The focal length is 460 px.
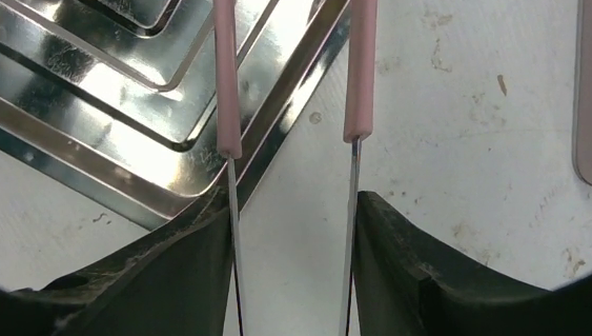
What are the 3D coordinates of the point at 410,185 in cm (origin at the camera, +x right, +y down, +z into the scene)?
(6.7, 1.0, 26.5)

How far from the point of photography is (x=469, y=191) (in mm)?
269

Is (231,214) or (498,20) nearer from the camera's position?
(231,214)

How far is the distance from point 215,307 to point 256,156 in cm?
13.8

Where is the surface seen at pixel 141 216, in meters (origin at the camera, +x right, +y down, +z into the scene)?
(-0.083, 0.026, 0.249)

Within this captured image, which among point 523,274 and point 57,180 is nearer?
point 57,180

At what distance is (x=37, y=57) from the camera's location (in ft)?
0.765

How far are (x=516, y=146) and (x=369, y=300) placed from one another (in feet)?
0.648

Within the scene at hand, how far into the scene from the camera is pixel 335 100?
0.252m

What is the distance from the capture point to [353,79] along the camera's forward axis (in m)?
0.131

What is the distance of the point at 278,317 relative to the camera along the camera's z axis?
0.897 ft

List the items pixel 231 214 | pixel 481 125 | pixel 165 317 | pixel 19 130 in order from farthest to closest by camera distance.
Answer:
pixel 481 125, pixel 19 130, pixel 231 214, pixel 165 317

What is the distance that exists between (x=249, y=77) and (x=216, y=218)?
0.144m

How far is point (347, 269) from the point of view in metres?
0.270

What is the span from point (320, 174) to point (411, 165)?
0.053 metres

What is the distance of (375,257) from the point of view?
10.1 centimetres

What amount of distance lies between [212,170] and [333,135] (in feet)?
0.229

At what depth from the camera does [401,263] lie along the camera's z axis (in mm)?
84

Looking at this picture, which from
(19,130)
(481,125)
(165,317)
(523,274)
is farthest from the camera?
(523,274)

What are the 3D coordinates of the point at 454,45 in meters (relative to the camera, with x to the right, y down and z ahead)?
(0.089, -0.069, 0.252)

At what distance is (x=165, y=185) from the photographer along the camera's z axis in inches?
9.92

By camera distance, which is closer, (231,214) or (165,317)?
(165,317)

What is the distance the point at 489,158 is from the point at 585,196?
0.223 feet
